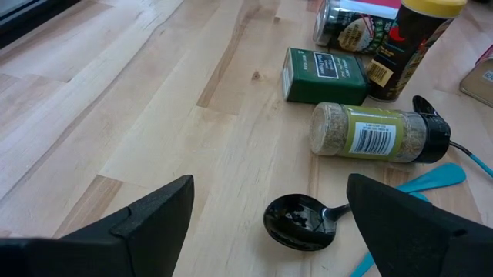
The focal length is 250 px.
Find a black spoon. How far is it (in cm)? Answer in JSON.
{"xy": [299, 221], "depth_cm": 15.8}
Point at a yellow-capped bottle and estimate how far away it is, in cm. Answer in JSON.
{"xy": [407, 47], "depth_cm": 23.3}
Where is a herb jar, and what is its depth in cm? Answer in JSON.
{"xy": [378, 132], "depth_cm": 19.5}
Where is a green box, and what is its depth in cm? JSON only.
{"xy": [323, 75], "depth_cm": 24.7}
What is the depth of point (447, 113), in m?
0.28
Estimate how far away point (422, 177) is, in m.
0.22
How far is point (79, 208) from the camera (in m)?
0.17
